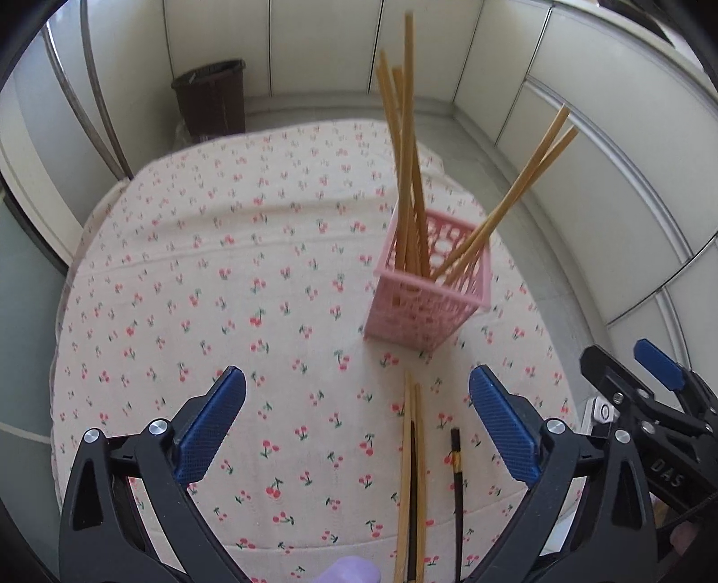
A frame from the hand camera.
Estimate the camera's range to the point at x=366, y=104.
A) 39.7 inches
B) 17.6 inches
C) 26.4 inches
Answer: A
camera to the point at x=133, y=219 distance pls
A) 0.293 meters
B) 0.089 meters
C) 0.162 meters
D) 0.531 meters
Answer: A
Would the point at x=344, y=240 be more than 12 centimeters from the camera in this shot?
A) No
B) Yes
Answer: B
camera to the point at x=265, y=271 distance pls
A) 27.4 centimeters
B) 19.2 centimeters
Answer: A
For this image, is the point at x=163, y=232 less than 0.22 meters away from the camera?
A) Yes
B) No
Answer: B
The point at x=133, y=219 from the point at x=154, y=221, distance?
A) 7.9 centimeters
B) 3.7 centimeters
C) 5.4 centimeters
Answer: C
